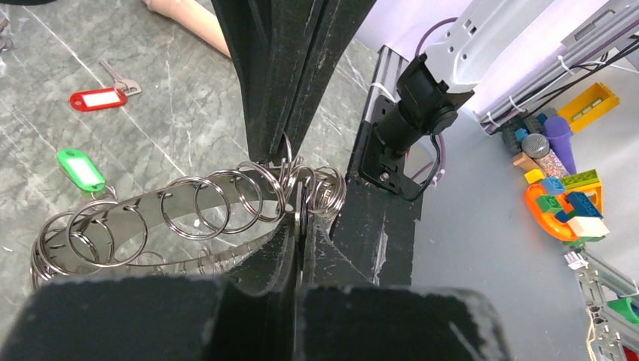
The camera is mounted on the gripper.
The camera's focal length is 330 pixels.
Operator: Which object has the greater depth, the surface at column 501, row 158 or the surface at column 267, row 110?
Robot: the surface at column 501, row 158
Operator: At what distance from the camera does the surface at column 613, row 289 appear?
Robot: 65.3 centimeters
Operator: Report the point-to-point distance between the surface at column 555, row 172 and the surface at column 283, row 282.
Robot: 81.6 centimeters
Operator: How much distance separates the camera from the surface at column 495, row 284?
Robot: 47.7 centimeters
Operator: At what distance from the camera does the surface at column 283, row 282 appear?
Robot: 7.4 centimeters
